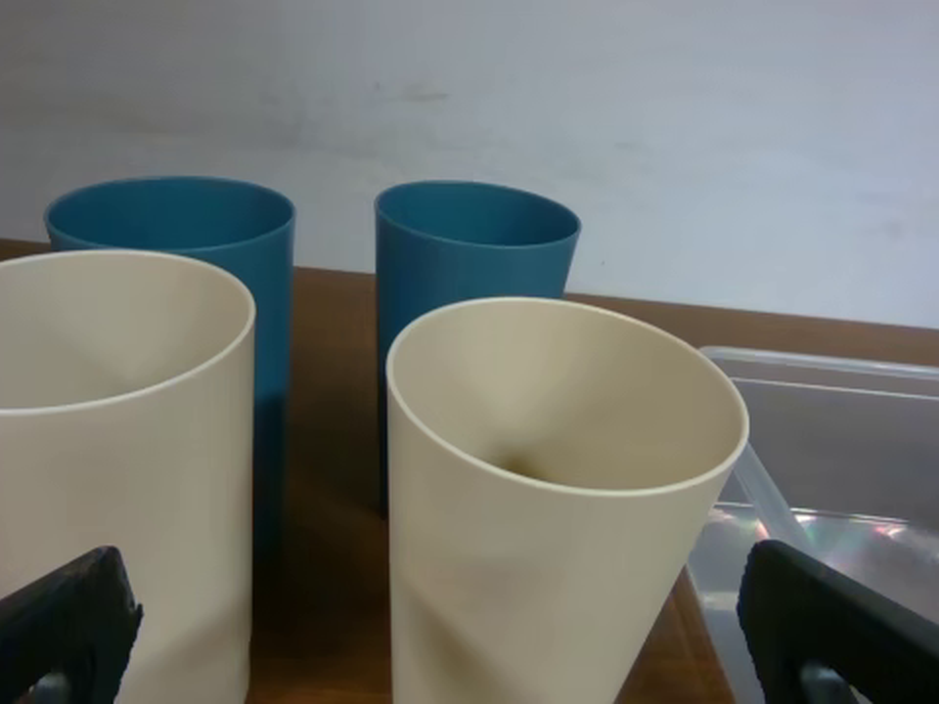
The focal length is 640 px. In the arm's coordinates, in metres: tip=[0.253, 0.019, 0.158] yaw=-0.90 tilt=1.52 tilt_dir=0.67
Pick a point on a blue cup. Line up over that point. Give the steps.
Blue cup: pixel (218, 221)
Spot straight below the gripper: below the picture
Error right in the picture ~ -0.100 m
Error up in the picture ~ 0.211 m
Picture right, in the arm's axes = (cos(yaw), sin(yaw)) = (cos(-0.90), sin(-0.90)) = (0.622, -0.783)
Picture up, in the arm's axes = (-sin(yaw), cos(yaw)) = (0.783, 0.622)
Move = error right * picture right + error up * picture up = -0.100 * (0.622, -0.783) + 0.211 * (0.783, 0.622) = (0.103, 0.210) m
Target = tip + move = (0.253, 0.019) + (0.103, 0.210) = (0.356, 0.229) m
Length of the move = sqrt(0.103**2 + 0.210**2) = 0.234 m
Lined up before moving (within 0.02 m)? 0.234 >= 0.02, so no
